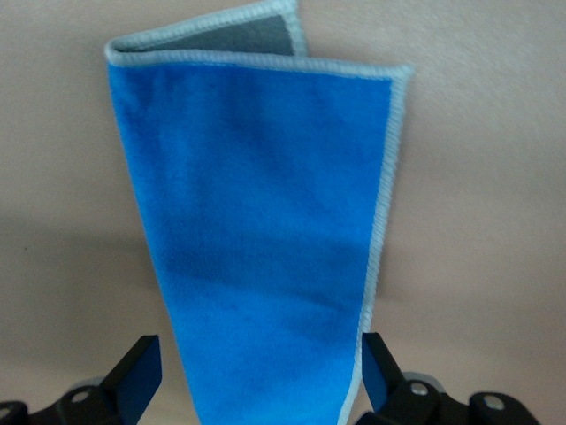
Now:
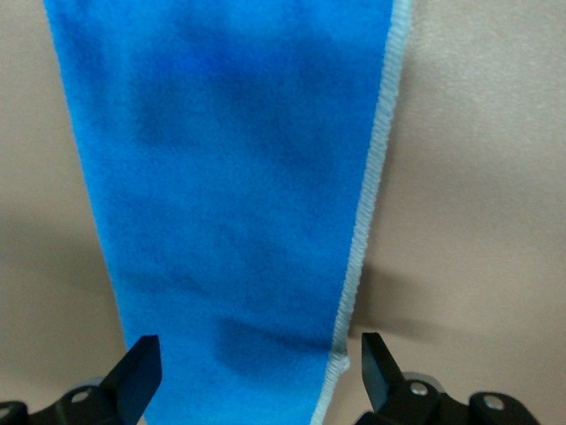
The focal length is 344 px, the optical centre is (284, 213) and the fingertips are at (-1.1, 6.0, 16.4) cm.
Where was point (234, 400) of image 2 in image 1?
[276, 401]
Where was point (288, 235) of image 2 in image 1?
[316, 267]
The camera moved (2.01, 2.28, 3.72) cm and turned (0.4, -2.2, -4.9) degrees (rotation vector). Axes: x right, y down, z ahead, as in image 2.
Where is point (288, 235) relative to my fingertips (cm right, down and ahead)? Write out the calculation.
In image 1: (316, 267)
Lens distortion: small
With the camera's turn undone = (316, 267) rotated by (-0.4, 2.2, 4.9) degrees = (325, 273)
Parallax in y = 273 − 235 = 38 px
Pixels from centre = 273 − 213 = 60 px
Depth = (focal length × move down − pixels from centre × move ahead) / parallax = (344 × 2.28 − 60 × 3.72) / 38 = (784.32 − 223.2) / 38 = 561.12 / 38 = 14.8 cm
Right of the camera = (x − centre x) × depth / focal length = (288 − 284) × 14.8 / 344 = 0.2 cm
Down from the camera = (y − centre y) × depth / focal length = (235 − 213) × 14.8 / 344 = 0.9 cm
Offset = (right, down, depth) − fingertips = (0.2, 0.9, 14.8) − (-1.1, 6.0, 16.4) = (1.3, -5.1, -1.6) cm
Between the fingers? no
